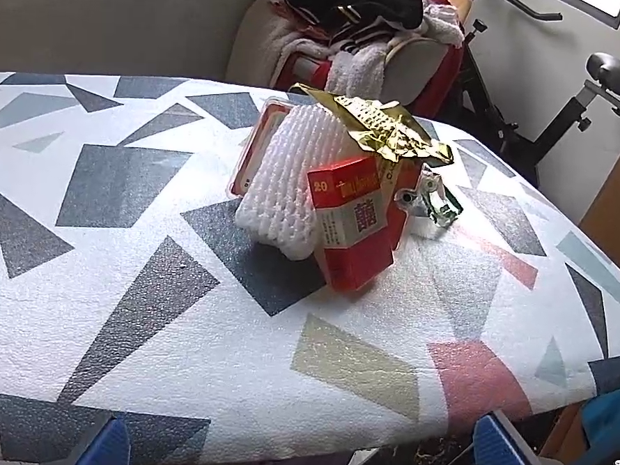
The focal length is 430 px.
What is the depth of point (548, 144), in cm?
121.5
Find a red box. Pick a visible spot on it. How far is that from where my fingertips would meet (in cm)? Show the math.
Where the fingertips would meet: pixel (297, 405), depth ≈ 13.1 cm
Red box: pixel (353, 220), depth ≈ 29.3 cm
Ahead = object depth - fingertip depth = 29.3 - 13.1 = 16.2 cm
Right of the fingertips ≈ 3.9 cm
Down from the fingertips ≈ -8.5 cm
Straight-line distance = √(ahead² + right² + down²) = √(16.2² + 3.9² + (-8.5)²) = 18.7 cm
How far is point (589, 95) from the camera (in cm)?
105.2
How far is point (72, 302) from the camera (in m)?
0.247
